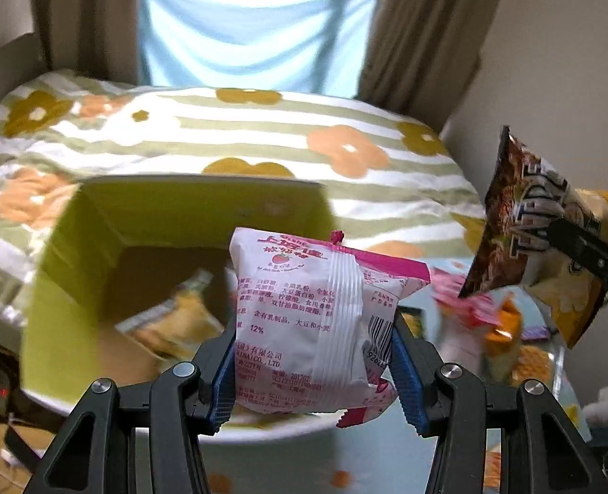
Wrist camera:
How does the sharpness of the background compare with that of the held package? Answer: The background is blurrier.
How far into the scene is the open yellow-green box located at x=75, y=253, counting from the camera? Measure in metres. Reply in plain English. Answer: Looks like 0.27 meters.
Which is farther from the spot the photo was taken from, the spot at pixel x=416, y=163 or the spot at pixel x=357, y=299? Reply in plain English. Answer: The spot at pixel x=416, y=163.
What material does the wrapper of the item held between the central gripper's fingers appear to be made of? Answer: The wrapper appears to be made of thin, flexible plastic film.
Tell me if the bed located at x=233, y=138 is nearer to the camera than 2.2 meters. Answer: yes
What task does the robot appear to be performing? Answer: Moving packaged snacks with a gripper
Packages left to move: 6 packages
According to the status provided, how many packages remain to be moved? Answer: 6 packages
